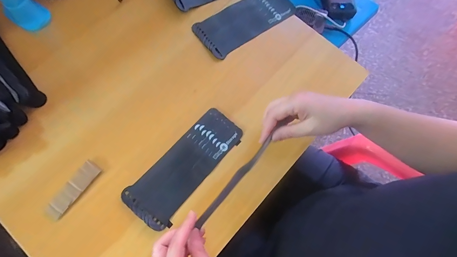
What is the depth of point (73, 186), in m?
0.351
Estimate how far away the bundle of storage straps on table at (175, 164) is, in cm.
38.9
